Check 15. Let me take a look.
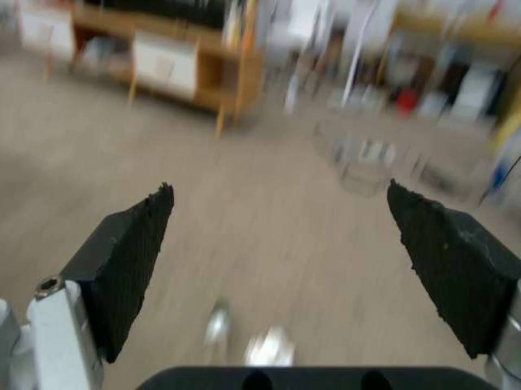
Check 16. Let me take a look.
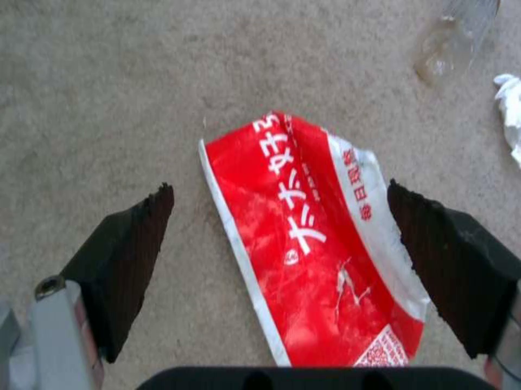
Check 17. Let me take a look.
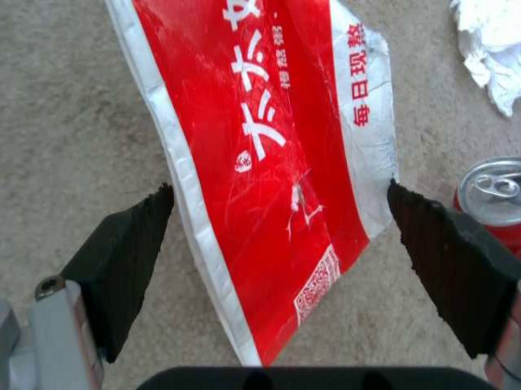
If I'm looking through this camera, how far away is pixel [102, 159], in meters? About 0.134 metres
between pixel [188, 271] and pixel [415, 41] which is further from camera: Pixel [415, 41]
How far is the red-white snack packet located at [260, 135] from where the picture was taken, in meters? About 0.120 metres
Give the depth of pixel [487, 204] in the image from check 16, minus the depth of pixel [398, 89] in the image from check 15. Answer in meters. -2.755 metres
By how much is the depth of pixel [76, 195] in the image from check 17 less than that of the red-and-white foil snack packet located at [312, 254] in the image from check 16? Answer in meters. 0.035 metres
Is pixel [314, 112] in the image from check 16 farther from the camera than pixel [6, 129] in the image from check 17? Yes
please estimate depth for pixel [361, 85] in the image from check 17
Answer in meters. About 0.118 metres
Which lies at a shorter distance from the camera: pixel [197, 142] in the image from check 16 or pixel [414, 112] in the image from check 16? Pixel [197, 142] in the image from check 16
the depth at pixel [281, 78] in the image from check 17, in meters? About 0.121 metres
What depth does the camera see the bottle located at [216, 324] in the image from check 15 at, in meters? About 0.605 metres
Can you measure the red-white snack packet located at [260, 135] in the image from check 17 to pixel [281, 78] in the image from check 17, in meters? About 0.022 metres
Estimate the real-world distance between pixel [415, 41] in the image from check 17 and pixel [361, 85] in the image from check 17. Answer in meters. About 0.169 metres
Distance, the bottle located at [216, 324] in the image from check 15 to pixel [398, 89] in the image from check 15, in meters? About 3.133 metres
